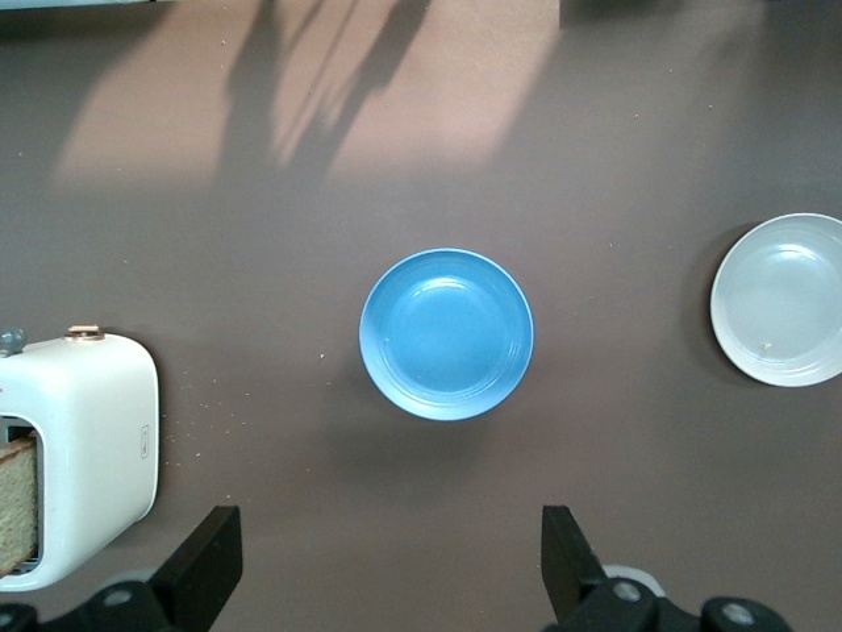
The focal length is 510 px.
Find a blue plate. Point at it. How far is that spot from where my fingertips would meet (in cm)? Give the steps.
Where the fingertips would meet: pixel (393, 514), depth: about 16.4 cm
Blue plate: pixel (445, 325), depth: about 60.1 cm
Forward = object depth - fingertip depth = 60.1 - 16.4 = 43.7 cm
Right of the fingertips: about 3.4 cm
Down from the fingertips: about -5.7 cm
Distance = sqrt(forward^2 + right^2 + down^2) = sqrt(43.7^2 + 3.4^2 + (-5.7)^2) = 44.2 cm
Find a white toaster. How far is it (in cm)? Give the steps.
Position in the image: (83, 387)
Edge pixels: (79, 325), (79, 564)
Size in pixels = 564 - 325 = 239 px
Real size: about 24.6 cm
Distance from the camera = focal length * real size / size in pixels = 510 * 24.6 / 239 = 52.5 cm
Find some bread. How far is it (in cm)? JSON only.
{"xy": [19, 464], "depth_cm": 44.7}
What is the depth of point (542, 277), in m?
0.602
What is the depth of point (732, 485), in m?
0.624
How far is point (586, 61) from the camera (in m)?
0.578
